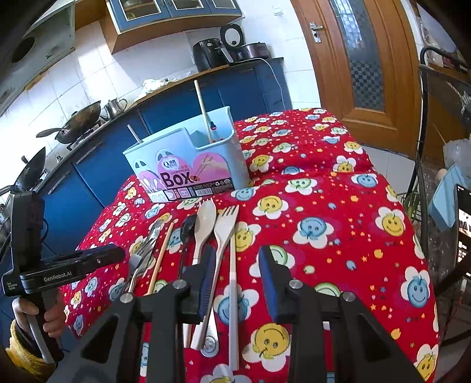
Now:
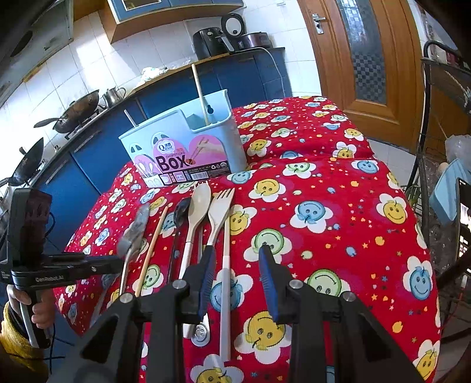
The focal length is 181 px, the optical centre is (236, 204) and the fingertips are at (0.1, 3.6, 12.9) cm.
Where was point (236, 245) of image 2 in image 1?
[242, 261]
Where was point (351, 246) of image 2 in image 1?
[351, 260]
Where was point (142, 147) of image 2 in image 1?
[146, 163]
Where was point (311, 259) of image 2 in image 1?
[313, 274]
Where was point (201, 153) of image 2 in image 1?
[205, 170]
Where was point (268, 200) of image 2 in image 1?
[272, 217]
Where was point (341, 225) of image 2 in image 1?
[342, 240]
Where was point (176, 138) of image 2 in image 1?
[181, 155]
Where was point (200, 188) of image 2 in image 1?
[205, 205]
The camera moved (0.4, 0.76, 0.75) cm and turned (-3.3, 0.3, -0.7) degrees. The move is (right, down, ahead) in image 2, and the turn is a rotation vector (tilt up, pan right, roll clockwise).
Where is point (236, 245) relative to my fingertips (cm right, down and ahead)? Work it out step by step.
Match in image 1: (242, 261)
Lens distortion: small
With the camera's turn undone = (242, 261) rotated by (3.3, -0.3, 0.7) degrees = (240, 250)
Disparity in y = 250 - 245 = 5 px, too small to triangulate
Depth by eye ~ 16.1 cm
Right of the camera = (x - centre x) * depth / focal length = (236 - 236) * 16.1 / 181 = 0.0 cm
Down from the camera = (y - centre y) * depth / focal length = (245 - 204) * 16.1 / 181 = 3.6 cm
From the fingertips = (right, down, depth) - fingertips = (0.0, 3.6, 16.1) - (0.1, 3.6, 12.9) = (-0.1, 0.0, 3.2) cm
Between the fingers? no
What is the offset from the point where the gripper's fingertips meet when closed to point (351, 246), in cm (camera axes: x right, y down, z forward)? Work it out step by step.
Match in image 1: (351, 260)
Lens distortion: too large to triangulate
Depth by eye ~ 12.2 cm
Right of the camera ~ 9.3 cm
Down from the camera ~ 3.4 cm
From the fingertips = (right, down, depth) - fingertips = (9.3, 3.4, 12.2) - (0.1, 3.6, 12.9) = (9.2, -0.2, -0.7) cm
Between the fingers? no
